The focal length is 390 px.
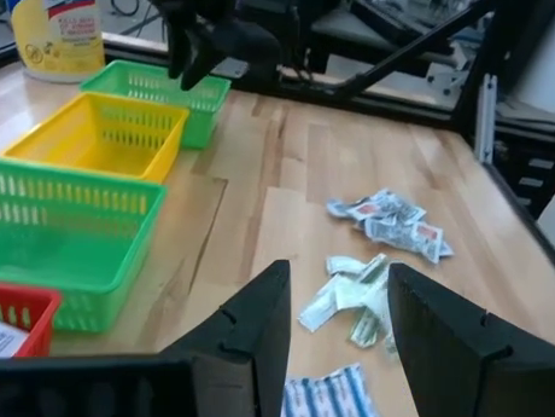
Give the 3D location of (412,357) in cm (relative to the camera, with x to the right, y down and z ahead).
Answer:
(3.1, 3.4, 8.6)

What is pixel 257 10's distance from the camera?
57.9 centimetres

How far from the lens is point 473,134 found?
656 mm

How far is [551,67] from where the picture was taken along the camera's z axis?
11.664 feet

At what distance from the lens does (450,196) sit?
488mm

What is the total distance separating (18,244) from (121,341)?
0.126 m

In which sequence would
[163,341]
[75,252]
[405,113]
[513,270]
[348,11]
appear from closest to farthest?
[163,341] < [75,252] < [513,270] < [405,113] < [348,11]

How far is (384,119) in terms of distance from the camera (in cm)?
67.1

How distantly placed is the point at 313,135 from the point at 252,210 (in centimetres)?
21.2

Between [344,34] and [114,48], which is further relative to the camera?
[344,34]

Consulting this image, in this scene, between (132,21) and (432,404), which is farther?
(132,21)

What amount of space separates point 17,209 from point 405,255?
338mm

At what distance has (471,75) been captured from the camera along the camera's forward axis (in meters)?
0.626

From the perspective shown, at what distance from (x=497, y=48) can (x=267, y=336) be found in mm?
693

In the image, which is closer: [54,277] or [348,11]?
[54,277]

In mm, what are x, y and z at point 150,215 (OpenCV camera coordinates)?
(-89, 5, 283)

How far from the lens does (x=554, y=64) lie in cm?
354.5

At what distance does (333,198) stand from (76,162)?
0.887ft

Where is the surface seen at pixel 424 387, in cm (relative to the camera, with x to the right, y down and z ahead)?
(3.1, 3.8, 8.0)

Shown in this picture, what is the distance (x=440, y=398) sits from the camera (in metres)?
0.072

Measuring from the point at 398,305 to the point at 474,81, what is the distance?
656 millimetres

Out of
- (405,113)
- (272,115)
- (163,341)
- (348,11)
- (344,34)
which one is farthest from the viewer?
(348,11)

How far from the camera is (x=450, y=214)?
1.484 feet
